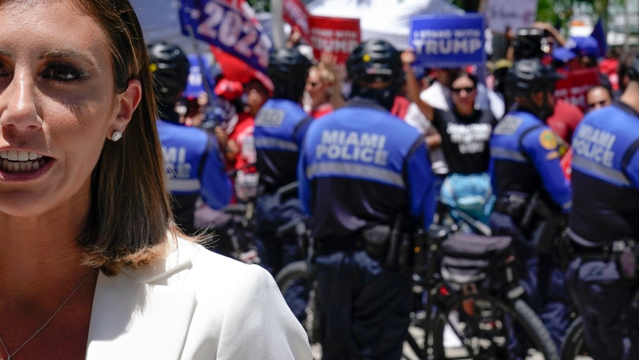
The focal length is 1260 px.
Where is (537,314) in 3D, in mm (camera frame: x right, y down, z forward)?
(1349, 832, 7845)

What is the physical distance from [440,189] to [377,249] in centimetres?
357

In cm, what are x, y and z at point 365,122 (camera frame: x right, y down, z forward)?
(23, -29, 628)

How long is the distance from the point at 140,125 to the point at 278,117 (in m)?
6.13

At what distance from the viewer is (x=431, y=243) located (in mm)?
6818

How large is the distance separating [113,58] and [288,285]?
19.2 ft

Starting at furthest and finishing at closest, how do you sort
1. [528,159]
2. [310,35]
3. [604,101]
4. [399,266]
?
[310,35], [604,101], [528,159], [399,266]

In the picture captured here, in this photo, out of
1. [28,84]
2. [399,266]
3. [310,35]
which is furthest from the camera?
[310,35]

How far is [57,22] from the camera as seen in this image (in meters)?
1.96

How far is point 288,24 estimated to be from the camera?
493 inches

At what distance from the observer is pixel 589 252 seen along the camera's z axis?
583 centimetres

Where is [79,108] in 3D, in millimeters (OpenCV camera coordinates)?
(-371, -110, 1949)

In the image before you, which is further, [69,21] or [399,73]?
[399,73]

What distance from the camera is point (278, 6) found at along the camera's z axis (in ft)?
34.4

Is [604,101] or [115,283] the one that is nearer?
[115,283]

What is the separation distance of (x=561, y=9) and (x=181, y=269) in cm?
3059

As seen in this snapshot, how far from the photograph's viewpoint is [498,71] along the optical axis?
11.8 metres

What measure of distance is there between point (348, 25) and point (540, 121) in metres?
4.25

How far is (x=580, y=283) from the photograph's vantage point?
5825 millimetres

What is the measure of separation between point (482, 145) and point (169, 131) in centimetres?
311

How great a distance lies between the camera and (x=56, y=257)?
208 cm

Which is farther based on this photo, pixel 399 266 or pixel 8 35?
pixel 399 266

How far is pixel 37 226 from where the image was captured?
81.4 inches
